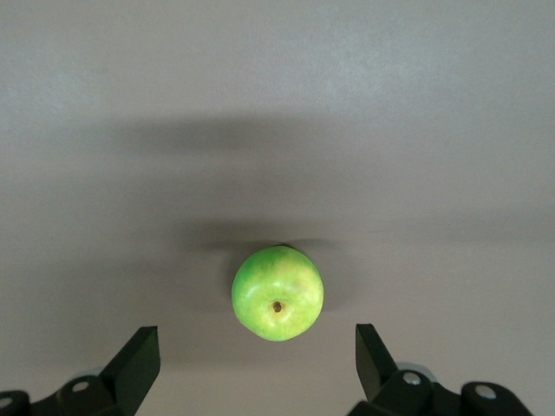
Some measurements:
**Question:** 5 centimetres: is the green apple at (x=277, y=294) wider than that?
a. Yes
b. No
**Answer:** a. Yes

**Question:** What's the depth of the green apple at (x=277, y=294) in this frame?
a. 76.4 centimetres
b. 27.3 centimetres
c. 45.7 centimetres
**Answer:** b. 27.3 centimetres

